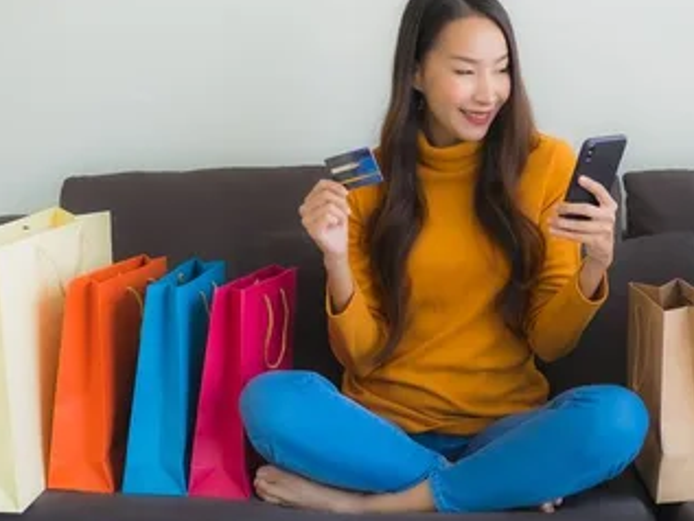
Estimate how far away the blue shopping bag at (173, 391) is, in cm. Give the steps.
Endpoints: (192, 258), (149, 495)
Actual size ~ 34.5 cm
Size in pixels = sqrt((192 - 149)**2 + (495 - 258)**2) = 241 px
Focal length ~ 1140 px
Depth = focal length * actual size / size in pixels = 1140 * 34.5 / 241 = 163.2 cm
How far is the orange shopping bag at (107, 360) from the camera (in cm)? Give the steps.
Endpoints: (121, 261), (70, 490)
Actual size ~ 33.6 cm
Size in pixels = sqrt((121 - 70)**2 + (490 - 261)**2) = 235 px
Depth = focal length * actual size / size in pixels = 1140 * 33.6 / 235 = 163.0 cm
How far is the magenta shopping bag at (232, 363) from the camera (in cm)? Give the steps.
Endpoints: (261, 268), (227, 498)
Actual size ~ 33.7 cm
Size in pixels = sqrt((261 - 227)**2 + (498 - 268)**2) = 232 px
Depth = focal length * actual size / size in pixels = 1140 * 33.7 / 232 = 165.6 cm
